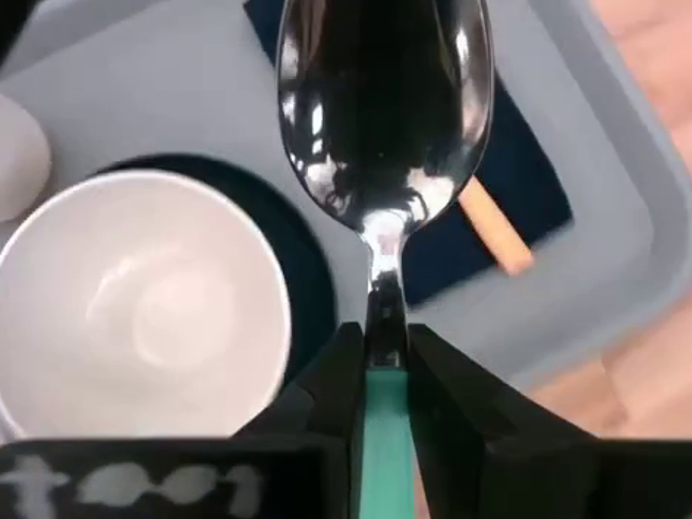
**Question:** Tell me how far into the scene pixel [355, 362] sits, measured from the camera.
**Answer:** Looks like 8.4 cm.

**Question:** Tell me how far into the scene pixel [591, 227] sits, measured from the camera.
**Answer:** Looks like 31.1 cm.

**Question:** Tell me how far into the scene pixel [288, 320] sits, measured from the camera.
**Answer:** Looks like 22.2 cm.

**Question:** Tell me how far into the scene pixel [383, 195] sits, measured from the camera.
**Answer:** Looks like 9.5 cm.

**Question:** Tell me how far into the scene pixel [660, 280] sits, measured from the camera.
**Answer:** Looks like 29.5 cm.

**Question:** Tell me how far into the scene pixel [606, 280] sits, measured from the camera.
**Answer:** Looks like 30.7 cm.

